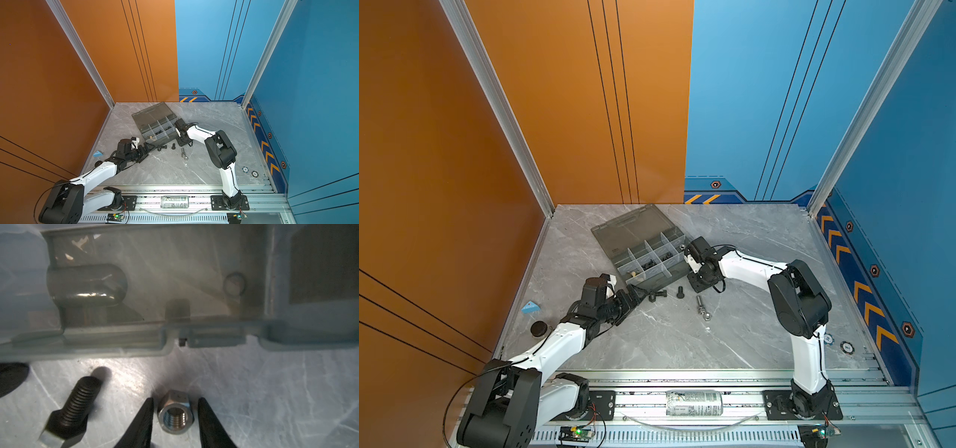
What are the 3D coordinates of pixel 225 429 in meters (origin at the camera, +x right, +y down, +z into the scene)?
(0.040, 0.072, 0.100)

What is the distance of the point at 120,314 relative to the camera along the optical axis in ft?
0.29

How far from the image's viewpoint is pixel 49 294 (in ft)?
0.27

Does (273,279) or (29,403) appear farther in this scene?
(29,403)

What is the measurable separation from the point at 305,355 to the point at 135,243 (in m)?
0.14

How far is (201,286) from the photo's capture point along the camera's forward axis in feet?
0.28

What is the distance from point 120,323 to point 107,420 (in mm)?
75

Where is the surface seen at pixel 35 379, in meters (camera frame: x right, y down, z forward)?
(-0.109, 0.034, 0.098)

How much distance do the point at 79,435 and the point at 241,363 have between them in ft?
0.40

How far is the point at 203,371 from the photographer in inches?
3.69

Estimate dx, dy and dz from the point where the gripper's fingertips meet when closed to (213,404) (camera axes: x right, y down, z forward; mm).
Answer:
(30, 2, 3)

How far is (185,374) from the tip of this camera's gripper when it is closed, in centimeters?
2.3

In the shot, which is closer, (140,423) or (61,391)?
(140,423)

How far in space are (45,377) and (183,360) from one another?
0.11 meters

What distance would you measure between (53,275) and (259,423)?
0.18 metres

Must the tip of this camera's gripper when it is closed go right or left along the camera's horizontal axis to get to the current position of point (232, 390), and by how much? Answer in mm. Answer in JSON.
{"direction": "right", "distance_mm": 44}

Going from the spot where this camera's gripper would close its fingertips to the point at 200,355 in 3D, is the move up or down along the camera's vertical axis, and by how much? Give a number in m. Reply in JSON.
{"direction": "up", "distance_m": 0.035}

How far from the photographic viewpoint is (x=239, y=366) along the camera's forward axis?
9.3 centimetres

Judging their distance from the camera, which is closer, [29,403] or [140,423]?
[140,423]

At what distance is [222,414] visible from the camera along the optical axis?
0.10 meters

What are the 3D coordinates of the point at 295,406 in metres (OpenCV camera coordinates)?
(0.091, 0.053, 0.096)

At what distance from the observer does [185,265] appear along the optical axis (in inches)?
3.25

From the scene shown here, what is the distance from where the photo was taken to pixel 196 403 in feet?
0.32

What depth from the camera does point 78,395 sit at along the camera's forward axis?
83 mm
